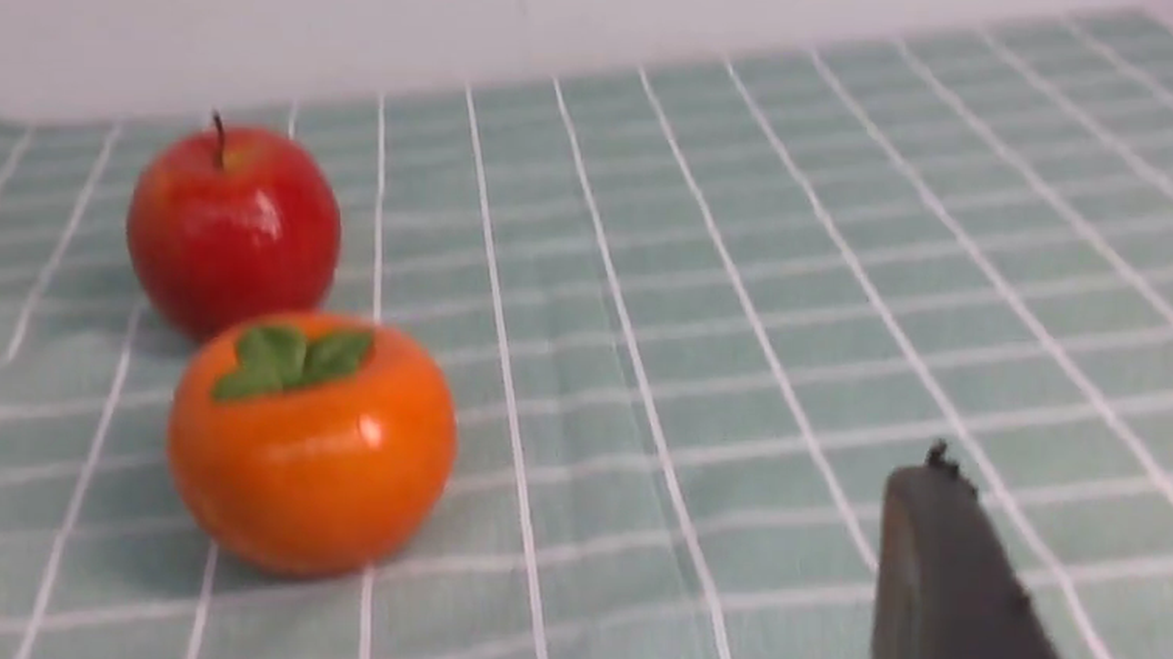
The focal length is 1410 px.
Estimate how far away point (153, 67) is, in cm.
78.4
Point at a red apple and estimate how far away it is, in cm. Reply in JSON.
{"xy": [235, 233], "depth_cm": 50.7}
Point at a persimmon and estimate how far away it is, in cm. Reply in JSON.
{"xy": [311, 442], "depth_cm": 38.6}
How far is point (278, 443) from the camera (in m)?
0.39
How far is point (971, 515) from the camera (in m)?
0.10
